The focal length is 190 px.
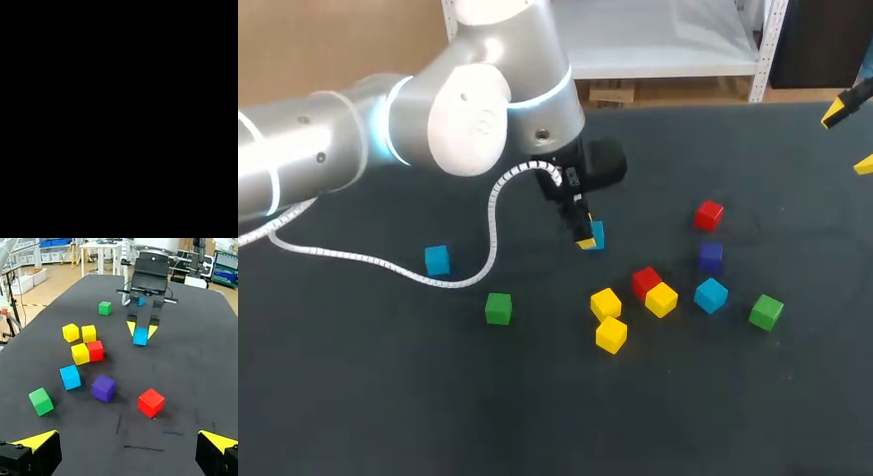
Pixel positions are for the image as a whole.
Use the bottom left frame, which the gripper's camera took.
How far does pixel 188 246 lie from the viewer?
3.161 meters

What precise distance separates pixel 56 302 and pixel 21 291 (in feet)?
9.240

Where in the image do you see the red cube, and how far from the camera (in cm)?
(149,402), 28.5 cm

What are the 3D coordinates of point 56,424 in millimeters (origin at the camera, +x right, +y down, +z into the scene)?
(-102, 107, 280)

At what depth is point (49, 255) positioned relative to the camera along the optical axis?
165.82 inches

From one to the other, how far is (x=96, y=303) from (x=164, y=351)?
317 mm

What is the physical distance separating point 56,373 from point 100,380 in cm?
11.2

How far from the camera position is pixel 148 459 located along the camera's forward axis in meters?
0.235

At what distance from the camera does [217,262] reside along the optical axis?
3.443 meters

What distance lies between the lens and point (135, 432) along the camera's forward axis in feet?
0.887

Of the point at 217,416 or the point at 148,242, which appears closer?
the point at 217,416

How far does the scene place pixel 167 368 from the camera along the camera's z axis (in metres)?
0.377

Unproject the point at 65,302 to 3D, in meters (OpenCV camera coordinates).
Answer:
(-0.190, -0.192, 0.634)

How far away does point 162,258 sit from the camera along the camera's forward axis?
33.8 cm

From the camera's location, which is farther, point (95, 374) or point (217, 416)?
point (95, 374)

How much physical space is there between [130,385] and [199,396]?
0.427 ft

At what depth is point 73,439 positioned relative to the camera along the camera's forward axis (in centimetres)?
26.0

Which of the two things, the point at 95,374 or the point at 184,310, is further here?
the point at 184,310
